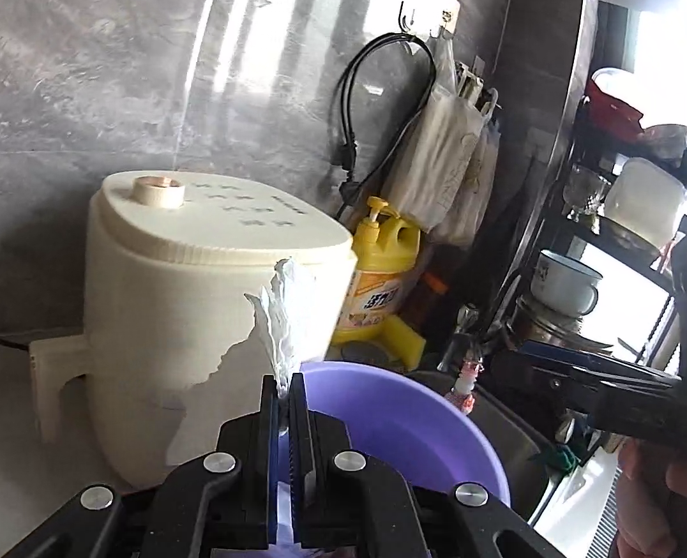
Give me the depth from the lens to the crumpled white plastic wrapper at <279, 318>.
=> It's 13.2 centimeters away.
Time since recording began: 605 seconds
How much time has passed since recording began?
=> 605 seconds have passed since recording began.
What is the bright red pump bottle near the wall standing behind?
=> The pump bottle is yellow, not red.
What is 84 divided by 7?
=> It's 12.
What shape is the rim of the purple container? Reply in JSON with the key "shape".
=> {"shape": "round"}
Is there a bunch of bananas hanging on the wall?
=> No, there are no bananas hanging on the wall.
